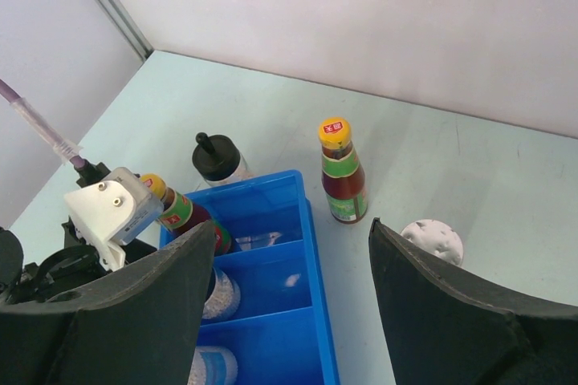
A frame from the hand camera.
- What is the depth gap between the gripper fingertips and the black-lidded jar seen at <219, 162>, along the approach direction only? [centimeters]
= 23.9
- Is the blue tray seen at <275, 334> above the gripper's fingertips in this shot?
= no
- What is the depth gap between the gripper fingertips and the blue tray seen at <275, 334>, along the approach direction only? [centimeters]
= 5.4
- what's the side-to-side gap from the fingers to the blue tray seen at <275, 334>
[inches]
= left by 0.9
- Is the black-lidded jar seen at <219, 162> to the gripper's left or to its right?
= left
